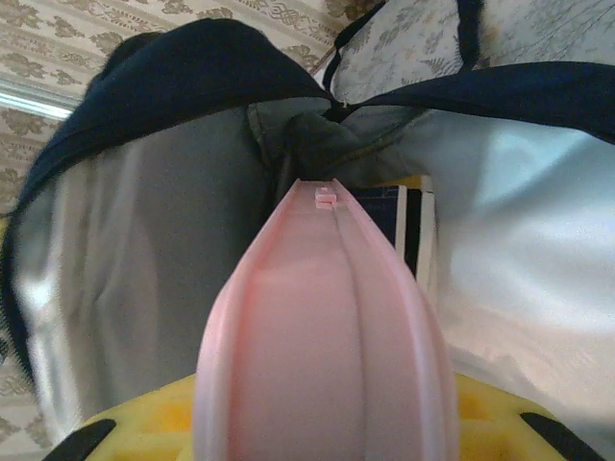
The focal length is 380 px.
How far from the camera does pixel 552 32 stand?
11.51 inches

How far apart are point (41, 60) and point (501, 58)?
0.738m

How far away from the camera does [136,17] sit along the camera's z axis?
0.566 meters

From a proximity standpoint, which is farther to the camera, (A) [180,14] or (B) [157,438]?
(A) [180,14]

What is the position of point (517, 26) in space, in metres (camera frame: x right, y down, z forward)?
(0.178, -0.175, 0.318)

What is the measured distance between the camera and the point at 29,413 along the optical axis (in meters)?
0.646

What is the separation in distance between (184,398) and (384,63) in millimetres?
480

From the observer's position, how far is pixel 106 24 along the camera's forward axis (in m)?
0.579

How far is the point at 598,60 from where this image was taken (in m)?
0.260

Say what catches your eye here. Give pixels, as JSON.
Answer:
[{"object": "pink plastic case", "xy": [322, 318]}, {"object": "striped book", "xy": [408, 226]}]

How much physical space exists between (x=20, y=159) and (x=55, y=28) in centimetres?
27.4

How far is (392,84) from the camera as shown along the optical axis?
45.0cm

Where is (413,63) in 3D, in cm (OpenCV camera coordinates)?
(11.7, -18.9, 42.3)

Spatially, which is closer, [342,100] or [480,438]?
[480,438]

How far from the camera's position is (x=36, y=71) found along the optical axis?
2.244 ft

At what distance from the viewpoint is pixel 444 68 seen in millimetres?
383

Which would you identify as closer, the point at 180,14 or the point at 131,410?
the point at 131,410

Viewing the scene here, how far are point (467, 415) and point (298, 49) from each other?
0.646 metres
